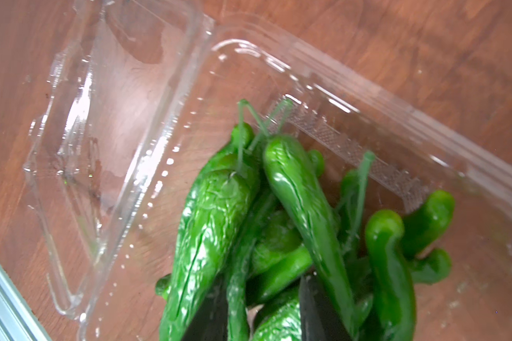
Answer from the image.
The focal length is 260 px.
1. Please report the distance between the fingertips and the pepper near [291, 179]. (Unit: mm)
39 millimeters
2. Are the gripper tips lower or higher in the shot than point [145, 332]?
higher
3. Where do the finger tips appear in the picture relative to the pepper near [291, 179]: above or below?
below
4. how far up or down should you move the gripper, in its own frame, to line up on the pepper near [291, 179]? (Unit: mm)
31 millimeters up
